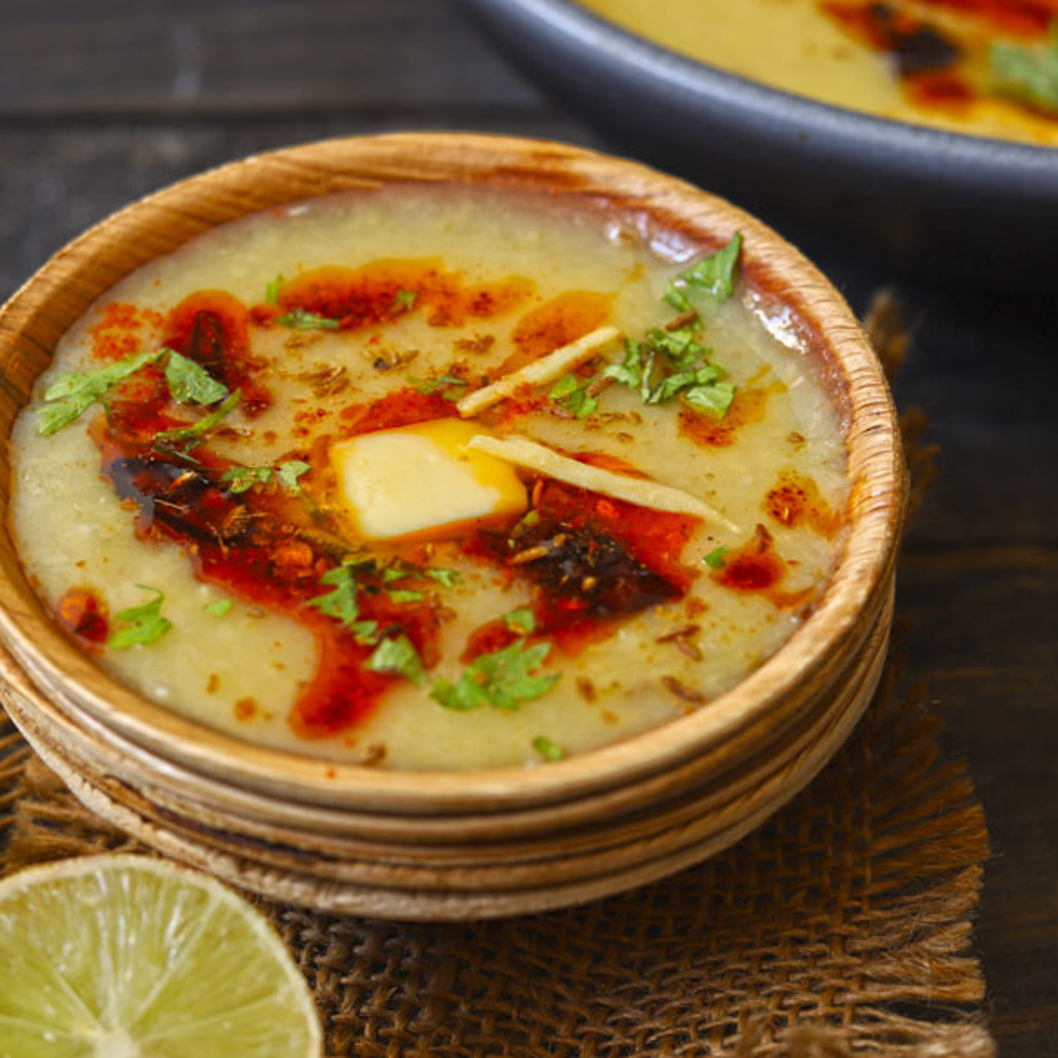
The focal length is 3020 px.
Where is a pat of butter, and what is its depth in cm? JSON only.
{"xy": [422, 479], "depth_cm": 37.7}
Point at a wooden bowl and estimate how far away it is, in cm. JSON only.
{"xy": [380, 802], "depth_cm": 33.9}
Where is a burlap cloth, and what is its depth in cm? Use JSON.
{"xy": [613, 977], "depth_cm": 37.5}
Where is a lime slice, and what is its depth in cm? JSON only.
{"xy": [115, 1057], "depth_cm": 34.0}
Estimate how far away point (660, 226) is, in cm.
41.3
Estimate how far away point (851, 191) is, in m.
0.44
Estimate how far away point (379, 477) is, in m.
0.38
